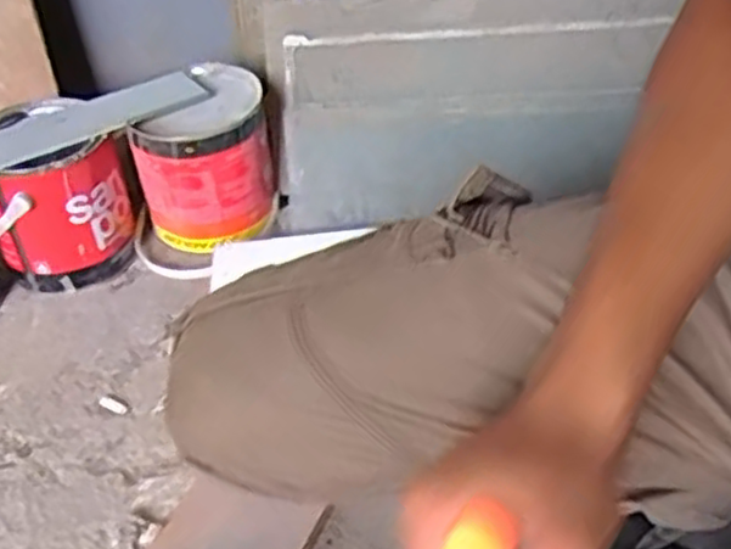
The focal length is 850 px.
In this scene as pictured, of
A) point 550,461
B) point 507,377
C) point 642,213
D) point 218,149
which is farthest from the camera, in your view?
point 218,149

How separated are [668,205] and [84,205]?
65.2cm

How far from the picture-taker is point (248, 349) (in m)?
0.474

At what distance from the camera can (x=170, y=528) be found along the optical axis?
2.195ft

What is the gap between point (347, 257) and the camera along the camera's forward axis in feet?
1.645

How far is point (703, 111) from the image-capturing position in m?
0.392

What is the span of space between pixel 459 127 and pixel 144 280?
1.301 feet

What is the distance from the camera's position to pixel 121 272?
948mm

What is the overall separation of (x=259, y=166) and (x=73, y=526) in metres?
0.430

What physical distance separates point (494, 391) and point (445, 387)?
26 millimetres

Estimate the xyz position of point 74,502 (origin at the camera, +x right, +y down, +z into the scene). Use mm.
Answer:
(-244, 191, 712)

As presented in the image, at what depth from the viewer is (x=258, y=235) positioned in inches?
37.89

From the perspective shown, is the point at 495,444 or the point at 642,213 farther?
the point at 642,213

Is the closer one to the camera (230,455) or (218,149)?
(230,455)

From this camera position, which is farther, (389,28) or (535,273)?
(389,28)

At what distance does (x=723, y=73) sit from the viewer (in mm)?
390

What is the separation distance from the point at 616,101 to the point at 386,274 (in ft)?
1.995

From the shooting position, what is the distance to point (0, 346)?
34.35 inches

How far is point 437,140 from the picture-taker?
97.4cm

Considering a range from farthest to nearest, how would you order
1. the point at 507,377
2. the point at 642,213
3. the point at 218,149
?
the point at 218,149 → the point at 507,377 → the point at 642,213

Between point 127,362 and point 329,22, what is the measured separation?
44.5 cm

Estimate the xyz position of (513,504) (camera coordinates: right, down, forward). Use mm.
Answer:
(56, 86, 319)

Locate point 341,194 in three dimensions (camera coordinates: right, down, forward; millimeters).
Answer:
(-27, -90, 958)
